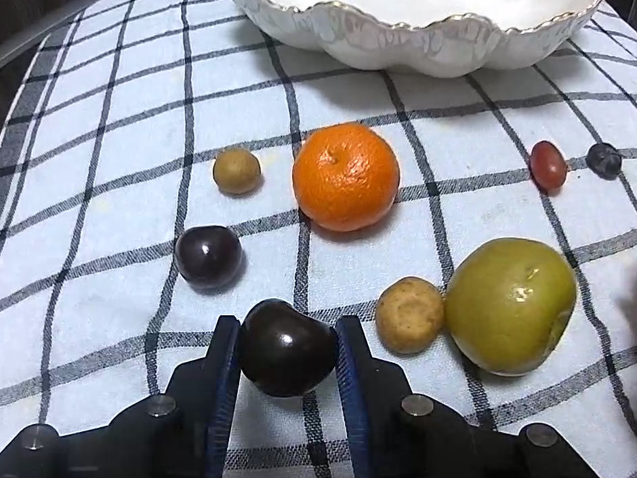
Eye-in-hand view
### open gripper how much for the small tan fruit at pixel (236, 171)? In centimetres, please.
2.4

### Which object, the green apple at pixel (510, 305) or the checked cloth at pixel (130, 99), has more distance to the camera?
checked cloth

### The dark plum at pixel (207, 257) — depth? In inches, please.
6.5

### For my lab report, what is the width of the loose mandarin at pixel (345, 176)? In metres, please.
0.045

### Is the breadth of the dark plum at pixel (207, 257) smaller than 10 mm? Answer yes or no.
No

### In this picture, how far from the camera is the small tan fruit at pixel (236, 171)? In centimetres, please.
19.5

